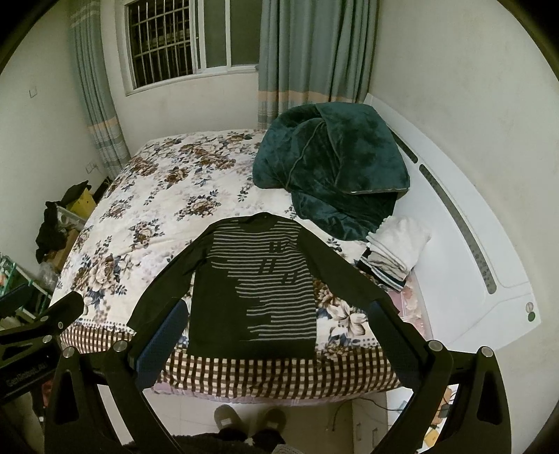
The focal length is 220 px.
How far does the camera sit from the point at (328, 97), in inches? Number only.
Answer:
57.6
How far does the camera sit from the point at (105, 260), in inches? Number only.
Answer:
30.7
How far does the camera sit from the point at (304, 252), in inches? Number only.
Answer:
33.5
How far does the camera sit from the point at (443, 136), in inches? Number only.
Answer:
25.9
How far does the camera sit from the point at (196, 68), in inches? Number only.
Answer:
55.9
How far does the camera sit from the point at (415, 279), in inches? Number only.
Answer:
31.7
